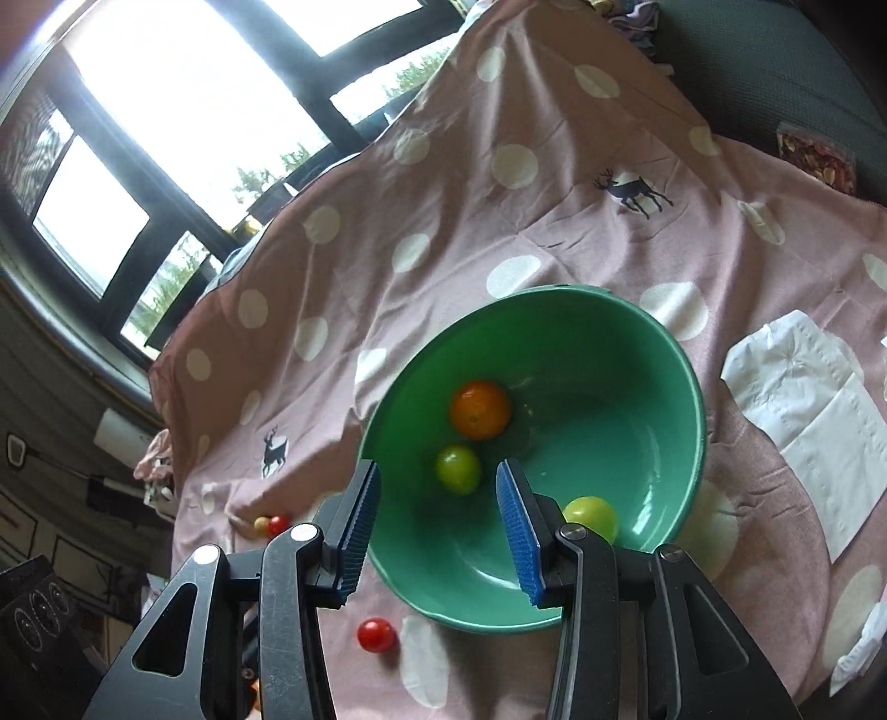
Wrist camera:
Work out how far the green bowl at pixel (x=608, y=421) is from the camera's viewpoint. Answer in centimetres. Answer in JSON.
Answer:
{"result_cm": 21.3}
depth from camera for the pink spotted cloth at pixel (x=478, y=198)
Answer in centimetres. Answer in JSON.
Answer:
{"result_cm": 43.3}
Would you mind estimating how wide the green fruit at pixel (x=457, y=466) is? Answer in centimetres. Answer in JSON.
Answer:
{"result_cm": 3.3}
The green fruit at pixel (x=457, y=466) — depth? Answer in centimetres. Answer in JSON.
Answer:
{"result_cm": 23.5}
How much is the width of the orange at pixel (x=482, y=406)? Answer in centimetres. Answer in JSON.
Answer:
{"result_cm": 4.5}
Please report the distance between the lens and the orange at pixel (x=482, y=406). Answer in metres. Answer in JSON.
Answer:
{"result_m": 0.240}
